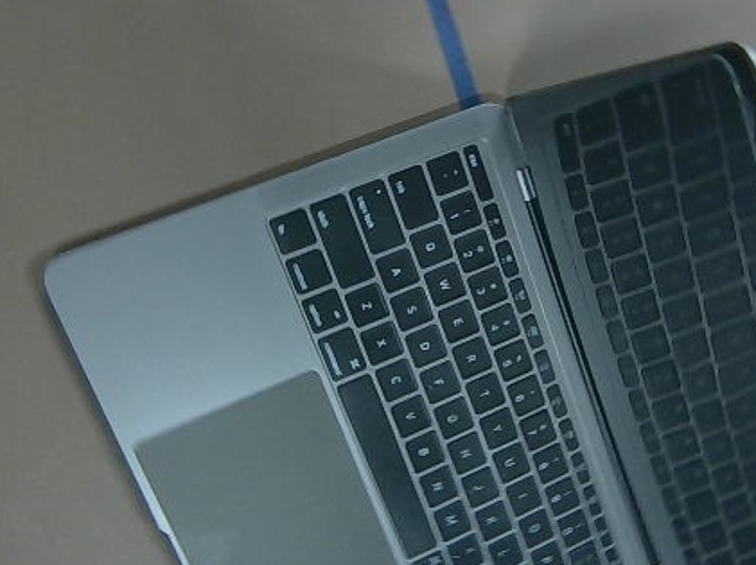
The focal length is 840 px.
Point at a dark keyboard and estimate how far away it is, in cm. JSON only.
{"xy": [401, 264], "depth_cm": 38.8}
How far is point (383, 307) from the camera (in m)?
0.388
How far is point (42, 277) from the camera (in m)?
0.350
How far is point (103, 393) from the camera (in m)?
0.360
